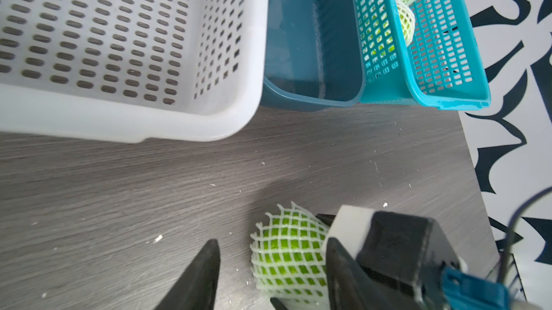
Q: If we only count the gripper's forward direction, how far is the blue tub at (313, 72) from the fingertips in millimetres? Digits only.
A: 244
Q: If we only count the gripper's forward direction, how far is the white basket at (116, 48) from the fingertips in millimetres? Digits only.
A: 142
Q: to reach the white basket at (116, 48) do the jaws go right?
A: no
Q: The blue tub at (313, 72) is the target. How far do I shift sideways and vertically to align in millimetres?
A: right: 66 and up: 27
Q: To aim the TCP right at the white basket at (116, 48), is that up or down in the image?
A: up
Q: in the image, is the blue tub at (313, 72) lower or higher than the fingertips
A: higher
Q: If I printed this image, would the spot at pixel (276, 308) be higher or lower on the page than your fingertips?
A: lower
